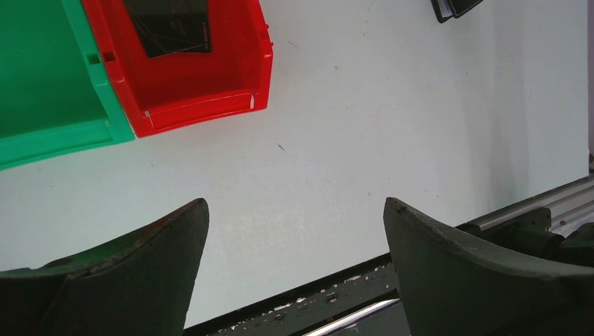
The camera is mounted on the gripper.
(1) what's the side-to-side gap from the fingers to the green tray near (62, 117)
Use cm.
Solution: 20.3 cm left.
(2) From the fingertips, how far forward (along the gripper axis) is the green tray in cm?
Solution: 11.9 cm.
